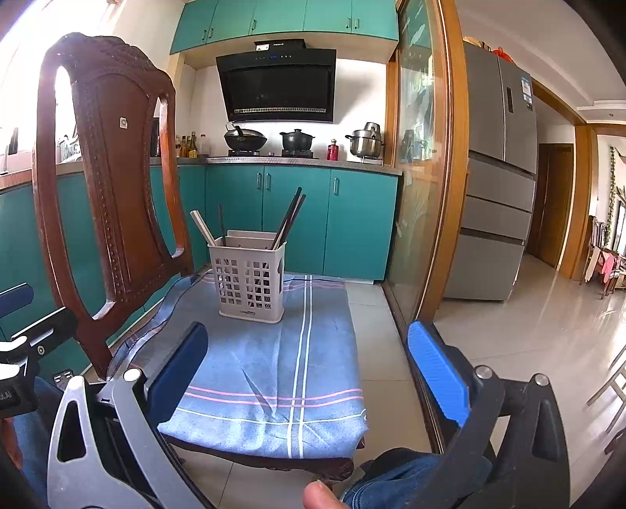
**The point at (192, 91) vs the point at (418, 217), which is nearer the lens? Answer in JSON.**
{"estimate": "point at (418, 217)"}

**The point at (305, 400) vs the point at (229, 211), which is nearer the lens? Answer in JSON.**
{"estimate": "point at (305, 400)"}

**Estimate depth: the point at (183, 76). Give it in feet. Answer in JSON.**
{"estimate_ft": 4.7}

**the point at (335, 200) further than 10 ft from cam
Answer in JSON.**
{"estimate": false}

